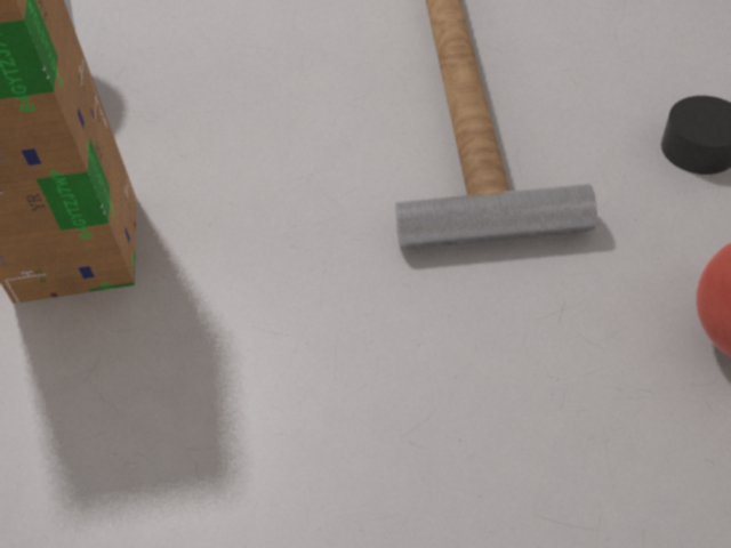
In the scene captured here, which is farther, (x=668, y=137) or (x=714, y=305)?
(x=668, y=137)

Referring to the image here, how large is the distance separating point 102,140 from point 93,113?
1.7 cm

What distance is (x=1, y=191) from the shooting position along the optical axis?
42.8 cm

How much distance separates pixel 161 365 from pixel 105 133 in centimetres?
13.2

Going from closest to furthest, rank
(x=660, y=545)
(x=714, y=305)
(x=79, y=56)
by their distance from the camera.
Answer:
1. (x=660, y=545)
2. (x=714, y=305)
3. (x=79, y=56)

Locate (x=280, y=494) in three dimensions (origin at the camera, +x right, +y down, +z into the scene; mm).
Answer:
(-40, 104, 414)

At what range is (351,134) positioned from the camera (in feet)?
1.863

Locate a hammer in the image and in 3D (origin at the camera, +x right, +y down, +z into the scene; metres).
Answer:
(482, 163), at (0.068, -0.064, 0.509)

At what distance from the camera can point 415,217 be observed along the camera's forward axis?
1.593 ft

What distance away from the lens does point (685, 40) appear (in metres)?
0.610

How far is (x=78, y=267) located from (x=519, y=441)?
25.1 cm

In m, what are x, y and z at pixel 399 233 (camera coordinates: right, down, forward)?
(0.019, -0.023, 0.490)

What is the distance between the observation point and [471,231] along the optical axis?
0.488 metres

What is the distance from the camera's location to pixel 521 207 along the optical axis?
1.595 ft

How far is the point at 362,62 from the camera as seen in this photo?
61.3cm

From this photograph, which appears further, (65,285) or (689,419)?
(65,285)

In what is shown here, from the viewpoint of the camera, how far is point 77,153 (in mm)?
417

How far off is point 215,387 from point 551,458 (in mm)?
172

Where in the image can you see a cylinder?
(699, 135)
